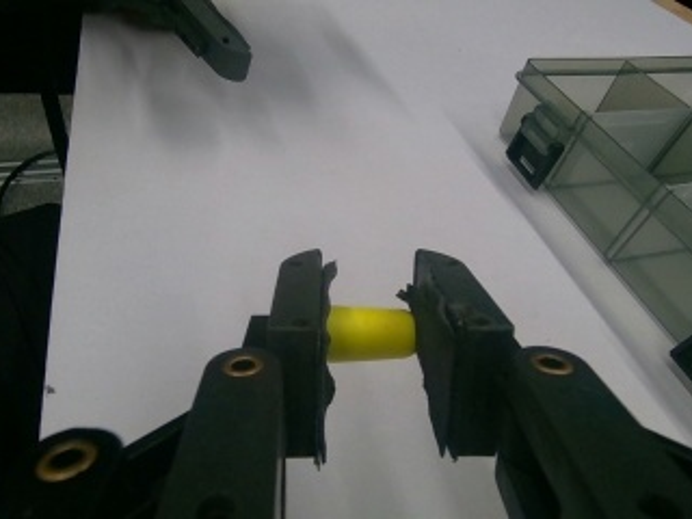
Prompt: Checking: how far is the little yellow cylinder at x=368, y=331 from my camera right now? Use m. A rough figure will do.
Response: around 0.09 metres

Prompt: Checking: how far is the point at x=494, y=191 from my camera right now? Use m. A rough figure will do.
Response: around 0.23 metres

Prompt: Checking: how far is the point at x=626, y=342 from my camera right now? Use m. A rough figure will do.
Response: around 0.18 metres

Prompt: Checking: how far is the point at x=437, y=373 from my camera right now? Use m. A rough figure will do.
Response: around 0.08 metres

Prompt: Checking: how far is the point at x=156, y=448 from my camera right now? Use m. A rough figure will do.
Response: around 0.06 metres

